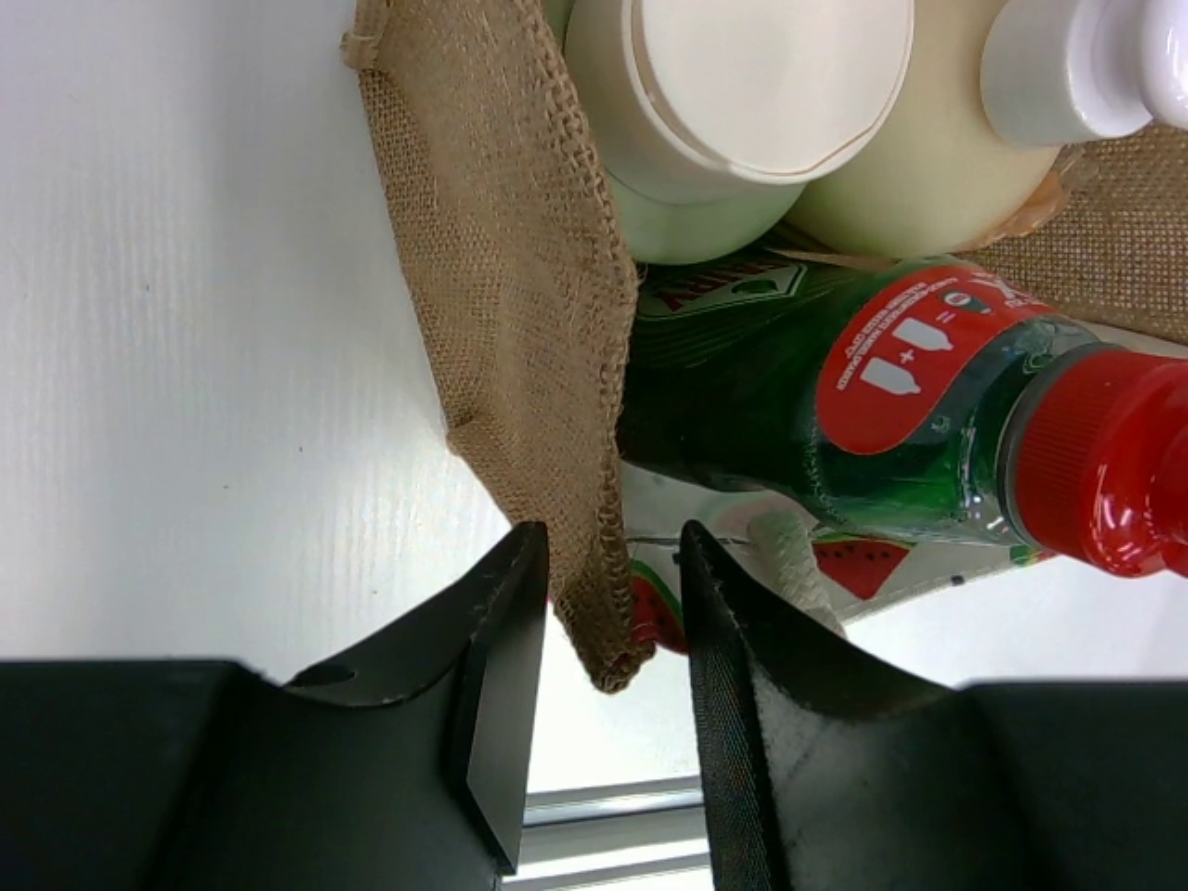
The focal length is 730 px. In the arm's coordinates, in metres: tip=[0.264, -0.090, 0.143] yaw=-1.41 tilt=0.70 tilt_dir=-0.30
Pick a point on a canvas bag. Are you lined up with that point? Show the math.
Canvas bag: pixel (468, 119)
Spot straight below the gripper: (608, 540)
Error right in the picture: about -0.017 m
Error up in the picture: about 0.086 m
Picture right, in the arm's axes = (cos(yaw), sin(yaw)) = (cos(-1.41), sin(-1.41)) = (0.160, -0.987)
Picture up, in the arm's axes = (-sin(yaw), cos(yaw)) = (0.987, 0.160)
Move = error right * picture right + error up * picture up = -0.017 * (0.160, -0.987) + 0.086 * (0.987, 0.160) = (0.082, 0.031) m
Goal = tip + move = (0.264, -0.090) + (0.082, 0.031) = (0.346, -0.059) m
Length of the move = sqrt(0.082^2 + 0.031^2) = 0.088 m
Lined up (within 0.02 m)? 0.088 >= 0.02, so no
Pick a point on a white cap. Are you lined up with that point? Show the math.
White cap: pixel (1073, 69)
Spot straight below the gripper: (608, 540)
Error right in the picture: about 0.078 m
Error up in the picture: about 0.088 m
Picture right, in the arm's axes = (cos(yaw), sin(yaw)) = (cos(-1.41), sin(-1.41)) = (0.160, -0.987)
Picture up, in the arm's axes = (-sin(yaw), cos(yaw)) = (0.987, 0.160)
Move = error right * picture right + error up * picture up = 0.078 * (0.160, -0.987) + 0.088 * (0.987, 0.160) = (0.099, -0.063) m
Goal = tip + move = (0.264, -0.090) + (0.099, -0.063) = (0.363, -0.153) m
Length of the move = sqrt(0.099^2 + (-0.063)^2) = 0.117 m
Lined up (within 0.02 m)? 0.117 >= 0.02, so no
